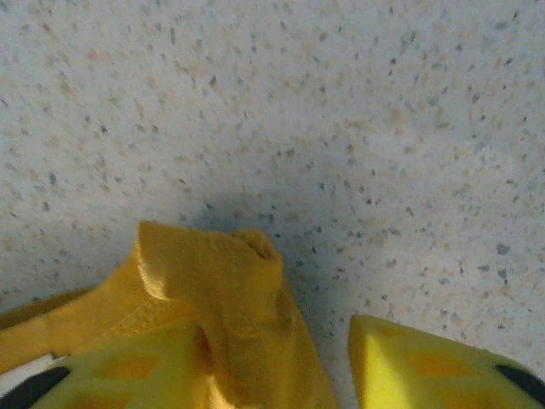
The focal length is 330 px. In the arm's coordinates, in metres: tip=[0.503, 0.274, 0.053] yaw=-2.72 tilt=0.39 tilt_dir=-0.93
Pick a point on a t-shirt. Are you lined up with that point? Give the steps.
T-shirt: at (213, 289)
Where the gripper would land: (278, 331)
Error right in the image ≈ -0.018 m
Error up in the image ≈ 0.012 m
Image right, in the arm's axes = (cos(yaw), sin(yaw)) = (cos(-2.72), sin(-2.72)) = (-0.912, -0.409)
Image up, in the arm's axes = (-sin(yaw), cos(yaw)) = (0.409, -0.912)
Move = error right × image right + error up × image up = -0.018 × (-0.912, -0.409) + 0.012 × (0.409, -0.912) = (0.021, -0.004) m
Goal = tip + move = (0.503, 0.274) + (0.021, -0.004) = (0.524, 0.270) m
Length of the move = √(0.021² + (-0.004)²) = 0.021 m
Lined up (within 0.02 m)? 0.021 ≥ 0.02, so no
